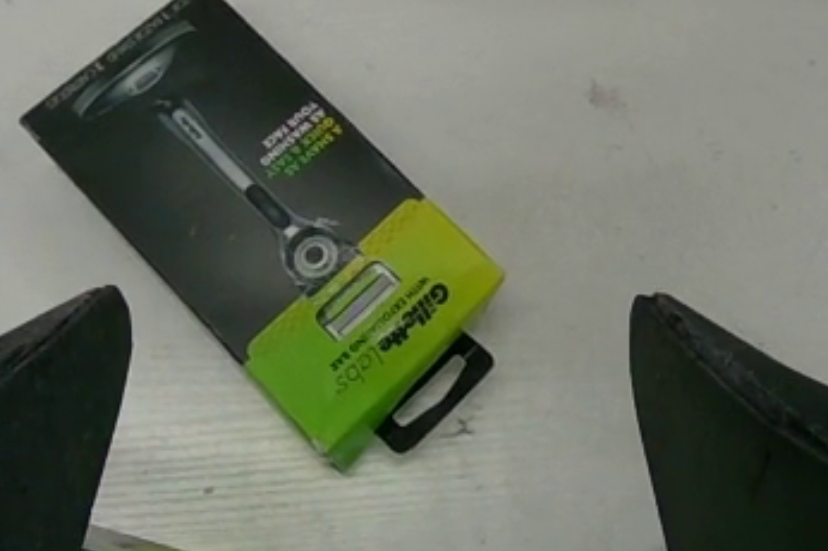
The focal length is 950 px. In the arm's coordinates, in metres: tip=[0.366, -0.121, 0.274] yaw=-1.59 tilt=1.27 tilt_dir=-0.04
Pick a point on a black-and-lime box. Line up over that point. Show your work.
Black-and-lime box: pixel (309, 255)
Where the gripper would land: (370, 474)
Offset right in the picture ≈ -0.025 m
Offset up in the picture ≈ 0.076 m
Picture right, in the arm's axes = (cos(yaw), sin(yaw)) = (cos(-1.59), sin(-1.59)) = (-0.019, -1.000)
Picture up, in the arm's axes = (-sin(yaw), cos(yaw)) = (1.000, -0.019)
Move = offset right × picture right + offset up × picture up = -0.025 × (-0.019, -1.000) + 0.076 × (1.000, -0.019) = (0.076, 0.024) m
Target = tip + move = (0.366, -0.121) + (0.076, 0.024) = (0.442, -0.097) m
Distance to move = √(0.076² + 0.024²) = 0.080 m
Lined up already (within 0.02 m)? 0.080 ≥ 0.02, so no
